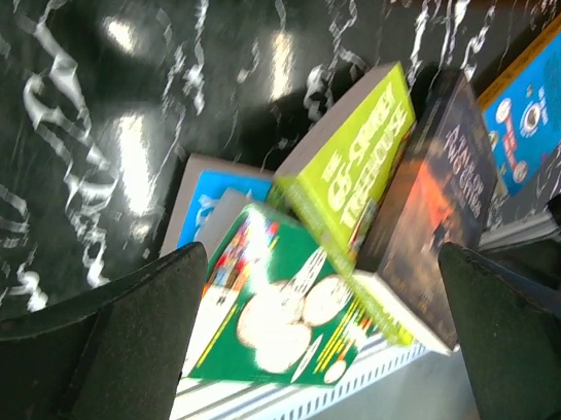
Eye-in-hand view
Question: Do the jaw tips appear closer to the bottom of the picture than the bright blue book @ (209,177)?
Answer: yes

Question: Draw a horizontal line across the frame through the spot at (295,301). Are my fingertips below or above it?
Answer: above

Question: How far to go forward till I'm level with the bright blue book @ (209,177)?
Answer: roughly 8.6 cm

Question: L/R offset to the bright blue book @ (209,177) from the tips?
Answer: 7.3 cm left

